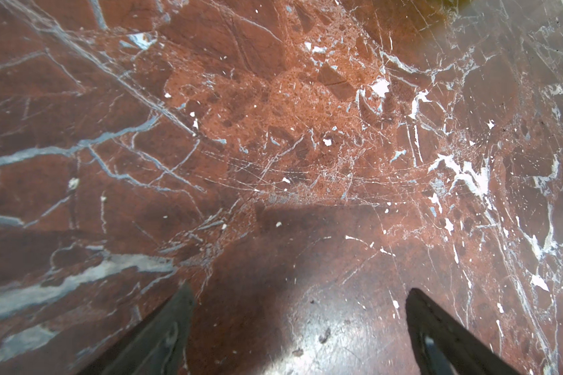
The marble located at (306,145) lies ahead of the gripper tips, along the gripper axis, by 8 cm.
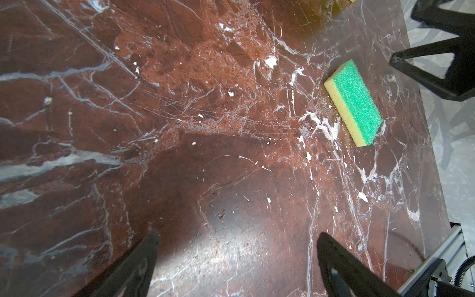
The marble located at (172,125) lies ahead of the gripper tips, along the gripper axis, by 7 cm.
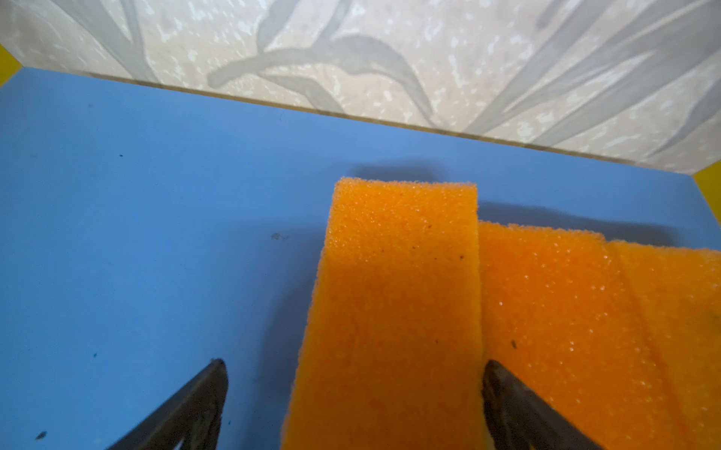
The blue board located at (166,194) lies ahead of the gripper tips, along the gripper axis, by 8 cm.
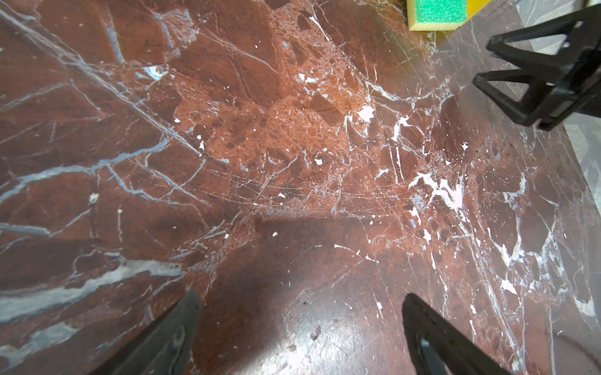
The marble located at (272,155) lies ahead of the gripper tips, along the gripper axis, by 8 cm.
